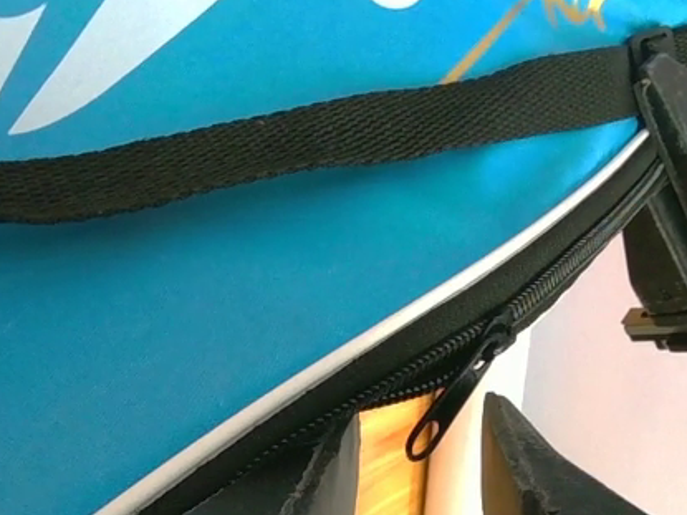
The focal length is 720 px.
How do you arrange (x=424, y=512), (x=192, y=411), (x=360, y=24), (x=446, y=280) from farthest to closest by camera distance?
(x=424, y=512)
(x=360, y=24)
(x=446, y=280)
(x=192, y=411)

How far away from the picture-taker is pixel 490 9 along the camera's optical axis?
0.589 ft

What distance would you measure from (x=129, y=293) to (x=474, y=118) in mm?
84

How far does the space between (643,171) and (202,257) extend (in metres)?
0.124

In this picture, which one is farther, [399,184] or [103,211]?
[399,184]

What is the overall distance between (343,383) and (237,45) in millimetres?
74

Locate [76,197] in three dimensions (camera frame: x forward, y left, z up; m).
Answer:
(0.125, 0.043, 0.010)

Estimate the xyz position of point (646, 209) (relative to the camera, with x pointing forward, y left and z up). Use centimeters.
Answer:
(21.1, -9.2, 1.5)

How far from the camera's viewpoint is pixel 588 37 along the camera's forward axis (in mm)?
191

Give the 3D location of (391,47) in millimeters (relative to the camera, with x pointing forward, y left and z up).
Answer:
(166, -11, 47)

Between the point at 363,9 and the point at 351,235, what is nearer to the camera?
the point at 351,235

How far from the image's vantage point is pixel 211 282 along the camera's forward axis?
12.5 centimetres

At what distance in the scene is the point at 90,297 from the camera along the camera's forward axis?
120 mm

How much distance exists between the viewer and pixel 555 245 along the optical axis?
15.6cm

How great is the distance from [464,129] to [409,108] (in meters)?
0.014

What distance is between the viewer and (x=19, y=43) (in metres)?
0.137

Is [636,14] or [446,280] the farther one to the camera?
[636,14]

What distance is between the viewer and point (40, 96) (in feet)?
0.447

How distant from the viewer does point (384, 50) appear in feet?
0.542

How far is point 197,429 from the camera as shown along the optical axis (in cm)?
11.2

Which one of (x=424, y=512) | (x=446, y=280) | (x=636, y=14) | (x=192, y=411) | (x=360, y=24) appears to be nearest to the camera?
(x=192, y=411)

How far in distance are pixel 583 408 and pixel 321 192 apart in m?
0.651

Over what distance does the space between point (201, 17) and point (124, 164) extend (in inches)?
1.58
